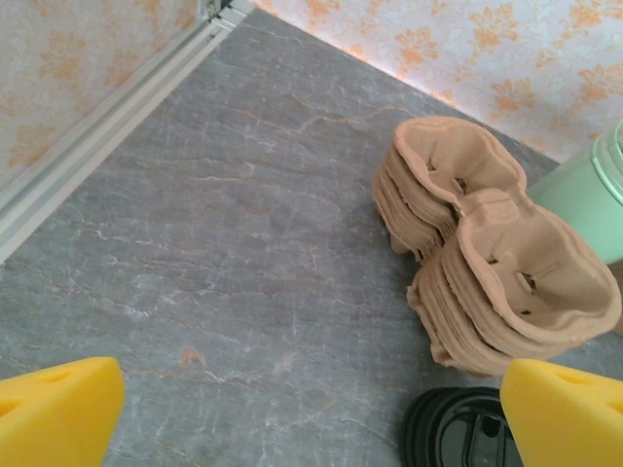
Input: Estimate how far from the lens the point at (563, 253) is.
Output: 29 centimeters.
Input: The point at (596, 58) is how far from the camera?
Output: 43 centimeters.
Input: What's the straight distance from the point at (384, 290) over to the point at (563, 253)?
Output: 15 centimeters.
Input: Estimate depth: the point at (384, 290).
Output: 37 centimeters.
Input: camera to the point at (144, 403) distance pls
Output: 29 centimeters.
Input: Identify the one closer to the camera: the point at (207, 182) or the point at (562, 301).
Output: The point at (562, 301).
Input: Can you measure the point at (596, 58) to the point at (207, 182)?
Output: 45 centimeters.
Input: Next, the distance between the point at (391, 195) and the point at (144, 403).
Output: 26 centimeters.
